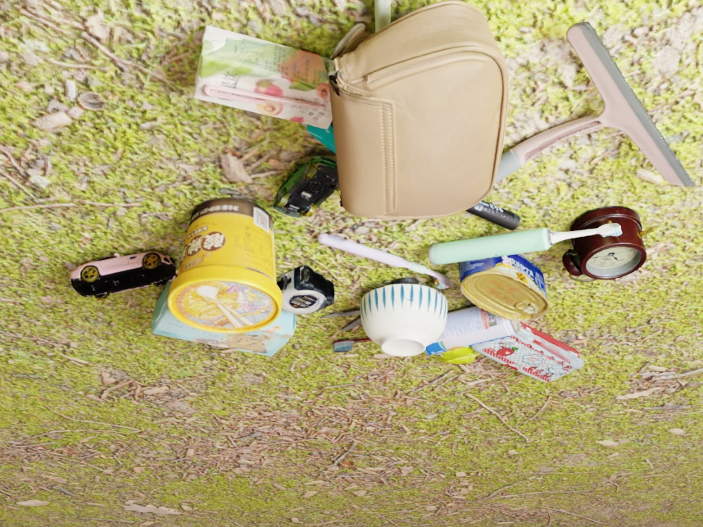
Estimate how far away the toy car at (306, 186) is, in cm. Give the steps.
Endpoints: (281, 213), (333, 160)
True size ≈ 7.7 cm
Size in the image = √((333 - 281)² + (213 - 160)²) = 74 px
Focal length ≈ 750 px
Distance = focal length · true size / size in the image = 750 · 7.7 / 74 = 78.0 cm
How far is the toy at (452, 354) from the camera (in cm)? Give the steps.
Endpoints: (426, 353), (477, 354)
True size ≈ 7.7 cm
Size in the image = √((477 - 426)² + (354 - 353)²) = 51 px
Distance = focal length · true size / size in the image = 750 · 7.7 / 51 = 113.2 cm
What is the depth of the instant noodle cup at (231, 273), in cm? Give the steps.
Endpoints: (224, 198), (224, 332)
True size ≈ 14.7 cm
Size in the image = 332 - 198 = 134 px
Distance = focal length · true size / size in the image = 750 · 14.7 / 134 = 82.3 cm
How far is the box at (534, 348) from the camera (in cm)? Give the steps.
Endpoints: (471, 346), (583, 365)
True size ≈ 17.1 cm
Size in the image = √((583 - 471)² + (365 - 346)²) = 114 px
Distance = focal length · true size / size in the image = 750 · 17.1 / 114 = 112.5 cm
